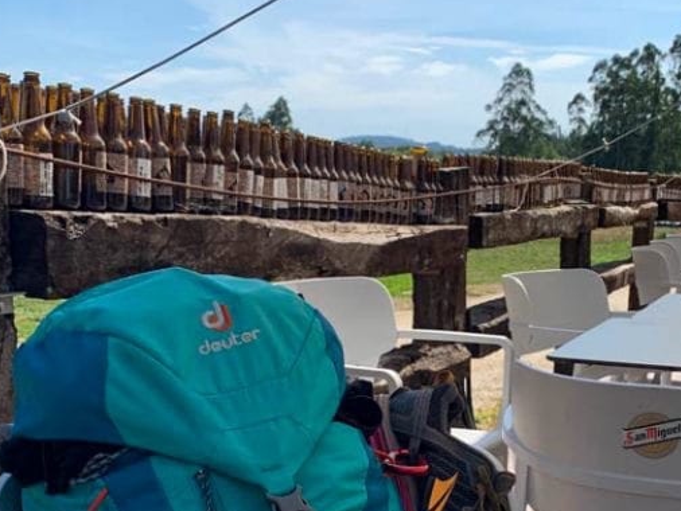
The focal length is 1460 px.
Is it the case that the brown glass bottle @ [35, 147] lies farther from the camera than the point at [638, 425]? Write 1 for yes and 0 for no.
1
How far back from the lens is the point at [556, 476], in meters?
1.682 meters
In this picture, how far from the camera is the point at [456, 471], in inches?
53.3 inches
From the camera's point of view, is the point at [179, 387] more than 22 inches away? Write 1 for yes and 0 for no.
1
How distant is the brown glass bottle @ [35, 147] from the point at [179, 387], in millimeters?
1447 millimeters
